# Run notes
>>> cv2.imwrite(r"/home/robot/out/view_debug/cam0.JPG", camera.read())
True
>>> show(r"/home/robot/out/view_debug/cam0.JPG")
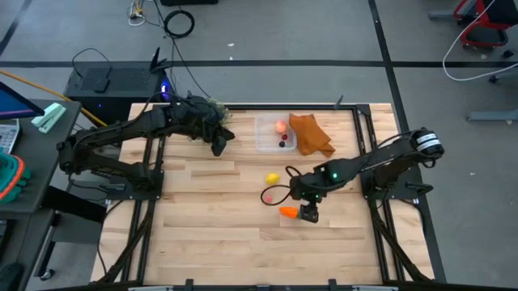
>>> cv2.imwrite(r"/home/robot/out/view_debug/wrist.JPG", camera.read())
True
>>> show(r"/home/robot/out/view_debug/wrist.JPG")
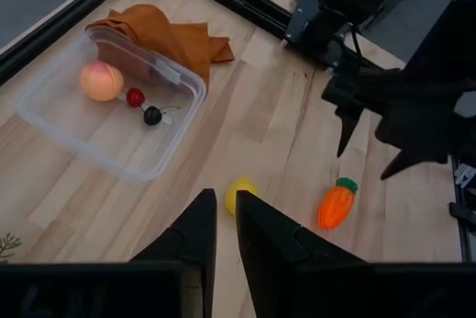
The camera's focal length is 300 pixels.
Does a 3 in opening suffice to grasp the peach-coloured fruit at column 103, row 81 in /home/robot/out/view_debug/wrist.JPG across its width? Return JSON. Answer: {"answer": true}
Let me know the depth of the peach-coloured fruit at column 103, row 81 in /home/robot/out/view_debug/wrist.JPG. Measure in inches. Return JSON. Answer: {"answer_in": 14.4}
